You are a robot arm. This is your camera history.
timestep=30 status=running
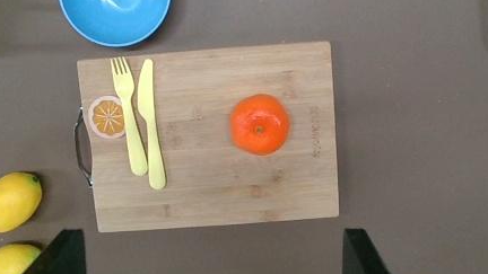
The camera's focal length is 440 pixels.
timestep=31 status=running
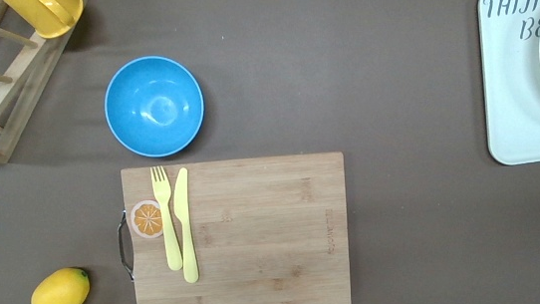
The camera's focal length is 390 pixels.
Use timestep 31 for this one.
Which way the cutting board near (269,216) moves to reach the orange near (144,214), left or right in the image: left.
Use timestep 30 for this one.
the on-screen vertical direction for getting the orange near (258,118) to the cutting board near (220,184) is down
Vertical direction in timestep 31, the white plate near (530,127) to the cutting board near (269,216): down.
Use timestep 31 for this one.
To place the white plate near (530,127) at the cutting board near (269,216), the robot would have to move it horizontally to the left in the image.
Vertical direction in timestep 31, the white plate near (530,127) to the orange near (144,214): down.
